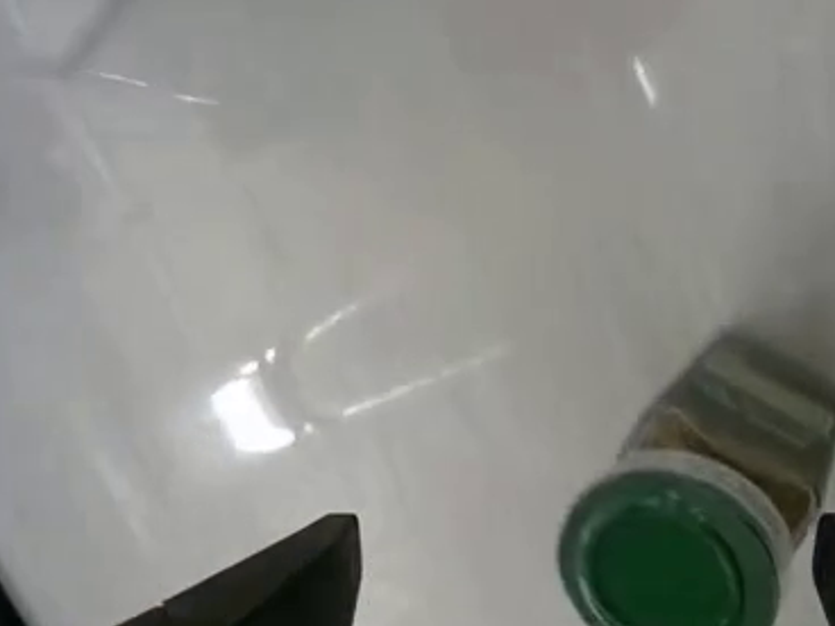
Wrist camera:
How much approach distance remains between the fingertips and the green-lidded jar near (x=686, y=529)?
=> Roughly 2.3 centimetres.
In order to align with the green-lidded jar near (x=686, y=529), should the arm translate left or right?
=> Right.
